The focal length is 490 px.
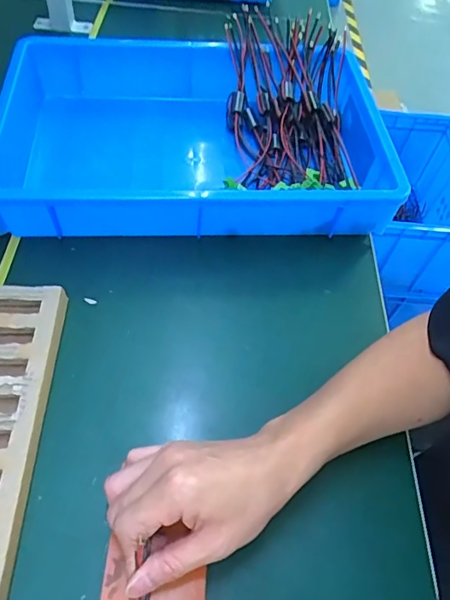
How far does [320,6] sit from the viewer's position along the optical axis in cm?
75.3

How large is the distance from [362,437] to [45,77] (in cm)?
54.6

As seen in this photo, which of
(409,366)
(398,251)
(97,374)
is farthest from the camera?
(398,251)

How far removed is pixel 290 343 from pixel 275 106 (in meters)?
0.30

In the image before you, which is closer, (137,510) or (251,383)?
(137,510)

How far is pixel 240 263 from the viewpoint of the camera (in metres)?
0.53

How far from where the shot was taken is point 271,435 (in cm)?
36.6

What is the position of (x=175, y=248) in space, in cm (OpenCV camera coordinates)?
(-5.3, -5.5, 52.4)

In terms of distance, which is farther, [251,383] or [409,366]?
[251,383]

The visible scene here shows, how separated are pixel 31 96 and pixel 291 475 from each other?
0.52 metres

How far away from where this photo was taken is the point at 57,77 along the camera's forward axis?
60.3cm

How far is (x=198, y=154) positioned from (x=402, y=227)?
0.52 meters

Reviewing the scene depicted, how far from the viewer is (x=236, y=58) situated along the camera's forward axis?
0.59 m

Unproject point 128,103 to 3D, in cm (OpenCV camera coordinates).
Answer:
(-12.6, -25.6, 63.7)

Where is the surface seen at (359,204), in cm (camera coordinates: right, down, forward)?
(13.4, -9.5, 49.0)

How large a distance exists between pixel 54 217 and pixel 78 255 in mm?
50

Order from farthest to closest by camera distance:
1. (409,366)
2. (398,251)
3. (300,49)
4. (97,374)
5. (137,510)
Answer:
(398,251) → (300,49) → (97,374) → (409,366) → (137,510)

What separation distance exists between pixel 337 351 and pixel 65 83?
1.526ft

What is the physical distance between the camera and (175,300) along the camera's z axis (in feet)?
1.63

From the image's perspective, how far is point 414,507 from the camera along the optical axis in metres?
0.39

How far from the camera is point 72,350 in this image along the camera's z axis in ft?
1.44

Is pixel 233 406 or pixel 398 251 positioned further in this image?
pixel 398 251

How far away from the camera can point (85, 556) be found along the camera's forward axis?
35.8 centimetres
